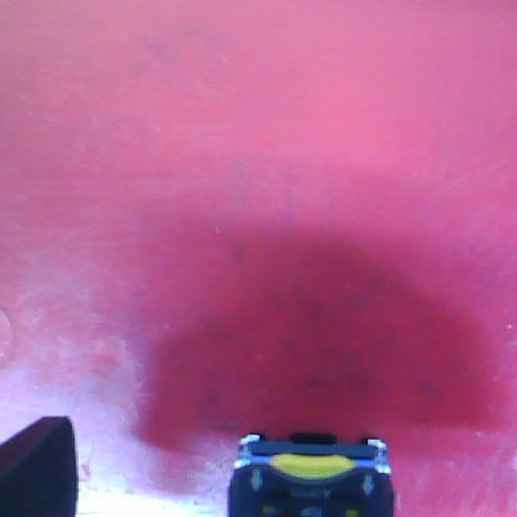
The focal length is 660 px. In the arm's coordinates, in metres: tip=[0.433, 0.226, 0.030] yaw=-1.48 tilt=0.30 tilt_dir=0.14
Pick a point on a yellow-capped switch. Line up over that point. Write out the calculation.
Yellow-capped switch: at (309, 513)
Going straight down, the gripper lands at: (319, 462)
Gap right in the picture ≈ -0.002 m
Gap up in the picture ≈ -0.006 m
Picture right, in the arm's axes = (cos(yaw), sin(yaw)) = (cos(-1.48), sin(-1.48)) = (0.091, -0.996)
Picture up, in the arm's axes = (-sin(yaw), cos(yaw)) = (0.996, 0.091)
Move = gap right * picture right + gap up * picture up = -0.002 * (0.091, -0.996) + (-0.006) * (0.996, 0.091) = (-0.006, 0.001) m
New position = tip + move = (0.433, 0.226) + (-0.006, 0.001) = (0.427, 0.227) m
Distance to move = sqrt((-0.006)^2 + 0.001^2) = 0.006 m
Lined up to begin with (within 0.02 m)? 0.006 < 0.02, so yes
